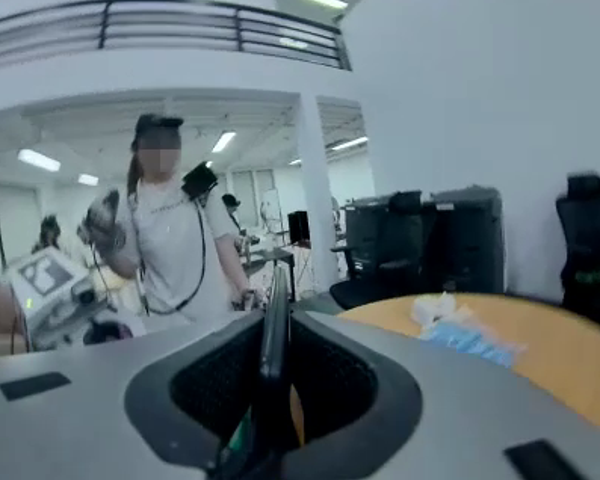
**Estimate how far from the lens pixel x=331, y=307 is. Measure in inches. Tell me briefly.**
Seen from the camera, pixel x=331, y=307 lies at a depth of 91.4 in.

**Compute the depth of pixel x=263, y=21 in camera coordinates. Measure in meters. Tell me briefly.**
Looking through the camera, pixel x=263, y=21 is about 1.971 m away.

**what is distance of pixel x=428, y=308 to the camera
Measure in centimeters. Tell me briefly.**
Pixel x=428, y=308 appears at a camera distance of 68.2 cm.

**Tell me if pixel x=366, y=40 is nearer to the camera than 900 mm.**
nope

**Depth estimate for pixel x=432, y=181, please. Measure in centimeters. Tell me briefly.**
In camera coordinates, pixel x=432, y=181 has a depth of 213.9 cm.

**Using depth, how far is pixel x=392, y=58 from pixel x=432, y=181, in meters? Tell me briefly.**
Measured point to point, pixel x=392, y=58 and pixel x=432, y=181 are 1.482 m apart.

